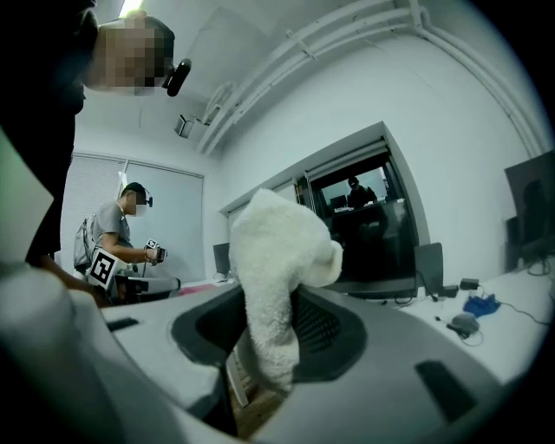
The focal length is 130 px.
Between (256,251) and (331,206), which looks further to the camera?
(331,206)

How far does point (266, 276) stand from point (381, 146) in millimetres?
1189

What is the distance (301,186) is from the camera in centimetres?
125.2

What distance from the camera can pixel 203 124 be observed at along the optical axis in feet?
5.293

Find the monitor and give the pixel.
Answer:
[428,266]

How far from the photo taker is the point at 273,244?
8.6 cm

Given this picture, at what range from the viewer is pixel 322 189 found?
1151 mm

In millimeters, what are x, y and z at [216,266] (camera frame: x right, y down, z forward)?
(-731, 604, 1605)

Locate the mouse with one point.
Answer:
[462,323]

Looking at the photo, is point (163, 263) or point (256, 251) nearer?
point (256, 251)

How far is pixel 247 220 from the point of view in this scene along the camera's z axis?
0.093 metres

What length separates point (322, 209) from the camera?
1140 millimetres

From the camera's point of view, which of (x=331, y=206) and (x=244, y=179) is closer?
(x=331, y=206)

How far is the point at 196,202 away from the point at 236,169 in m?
0.769

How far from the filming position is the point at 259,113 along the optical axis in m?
1.504

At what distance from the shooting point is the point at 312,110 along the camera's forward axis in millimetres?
942

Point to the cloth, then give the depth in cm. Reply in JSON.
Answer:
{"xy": [278, 251], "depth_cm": 8.4}

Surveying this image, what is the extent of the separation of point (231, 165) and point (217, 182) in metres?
0.422

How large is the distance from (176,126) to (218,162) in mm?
950

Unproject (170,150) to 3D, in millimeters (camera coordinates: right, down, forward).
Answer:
(-1542, -1074, 1559)
